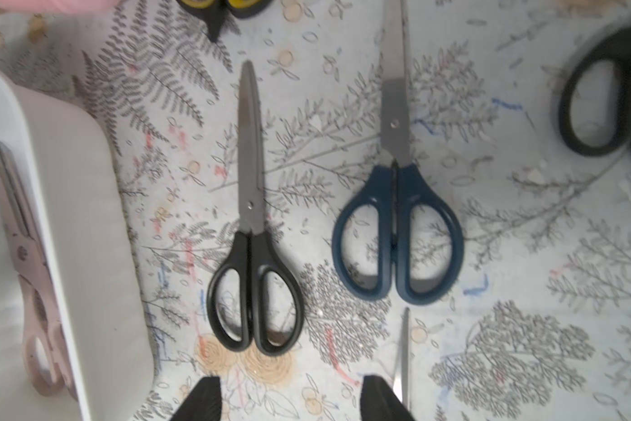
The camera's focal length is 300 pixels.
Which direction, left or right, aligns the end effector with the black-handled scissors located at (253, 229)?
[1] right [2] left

[2]

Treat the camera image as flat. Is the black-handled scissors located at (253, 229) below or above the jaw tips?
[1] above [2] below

[1]

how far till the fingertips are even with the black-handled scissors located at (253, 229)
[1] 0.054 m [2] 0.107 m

[2]

